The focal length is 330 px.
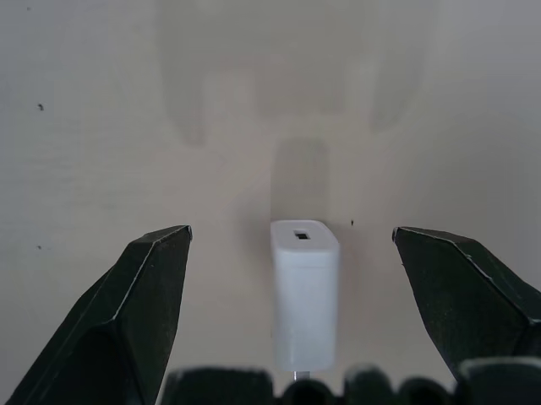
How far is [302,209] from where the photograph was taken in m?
0.15

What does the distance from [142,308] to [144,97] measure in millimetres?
93

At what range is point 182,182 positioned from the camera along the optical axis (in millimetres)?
140

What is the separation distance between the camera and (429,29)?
129mm

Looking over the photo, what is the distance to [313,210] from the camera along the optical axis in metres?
0.15

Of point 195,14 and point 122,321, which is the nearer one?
point 122,321

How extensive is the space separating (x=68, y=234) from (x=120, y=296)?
3.92 inches

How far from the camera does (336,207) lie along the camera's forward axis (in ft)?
0.48

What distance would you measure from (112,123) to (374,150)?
108 mm

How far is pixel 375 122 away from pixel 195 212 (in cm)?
8.4

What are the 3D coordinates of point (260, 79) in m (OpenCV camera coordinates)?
(-0.002, -0.048, 0.132)

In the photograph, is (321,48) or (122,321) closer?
(122,321)

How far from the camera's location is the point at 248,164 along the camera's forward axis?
5.51 inches

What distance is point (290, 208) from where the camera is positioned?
14.6 centimetres

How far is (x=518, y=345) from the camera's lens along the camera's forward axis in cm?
6.0

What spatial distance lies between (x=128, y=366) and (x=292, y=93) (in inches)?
4.30

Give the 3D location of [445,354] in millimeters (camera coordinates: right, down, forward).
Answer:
(43, 37, 79)

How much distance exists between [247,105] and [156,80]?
3.6 cm

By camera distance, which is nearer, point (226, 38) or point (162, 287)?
point (162, 287)

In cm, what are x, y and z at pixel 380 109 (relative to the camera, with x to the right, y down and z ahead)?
(4.7, -3.8, 13.6)

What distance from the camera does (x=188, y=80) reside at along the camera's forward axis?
13.1 centimetres
